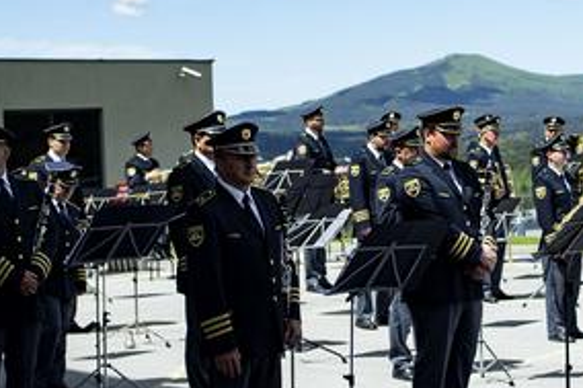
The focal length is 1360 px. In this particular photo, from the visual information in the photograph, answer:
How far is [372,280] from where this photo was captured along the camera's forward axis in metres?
8.19

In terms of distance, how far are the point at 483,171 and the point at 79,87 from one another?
23.9 m

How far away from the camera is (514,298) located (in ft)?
63.3

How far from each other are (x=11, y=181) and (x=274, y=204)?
233cm

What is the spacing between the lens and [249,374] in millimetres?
8024

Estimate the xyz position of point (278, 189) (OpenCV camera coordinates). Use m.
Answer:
(-0.17, -0.05, 18.11)

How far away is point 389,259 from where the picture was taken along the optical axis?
8.26m

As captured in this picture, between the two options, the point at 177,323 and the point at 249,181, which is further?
the point at 177,323

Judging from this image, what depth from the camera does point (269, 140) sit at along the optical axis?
224ft

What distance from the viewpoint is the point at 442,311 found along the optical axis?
375 inches

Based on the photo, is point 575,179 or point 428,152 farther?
point 575,179

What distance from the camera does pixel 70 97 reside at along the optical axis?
128 ft

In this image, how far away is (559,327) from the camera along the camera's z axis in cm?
1508

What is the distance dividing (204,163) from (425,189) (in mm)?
1957

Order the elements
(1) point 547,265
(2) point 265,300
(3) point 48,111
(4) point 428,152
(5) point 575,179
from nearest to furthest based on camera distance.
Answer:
(2) point 265,300
(4) point 428,152
(1) point 547,265
(5) point 575,179
(3) point 48,111

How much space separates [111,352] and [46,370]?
3088 millimetres

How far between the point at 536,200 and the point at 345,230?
930cm

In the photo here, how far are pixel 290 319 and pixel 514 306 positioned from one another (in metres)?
10.7

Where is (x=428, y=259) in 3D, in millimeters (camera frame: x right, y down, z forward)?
(834, 402, 8306)

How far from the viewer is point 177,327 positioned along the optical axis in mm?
17448

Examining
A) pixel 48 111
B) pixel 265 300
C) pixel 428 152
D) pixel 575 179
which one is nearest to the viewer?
pixel 265 300

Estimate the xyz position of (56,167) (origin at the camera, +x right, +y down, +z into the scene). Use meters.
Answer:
(-2.11, -0.24, 12.44)

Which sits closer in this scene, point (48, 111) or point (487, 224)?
point (487, 224)
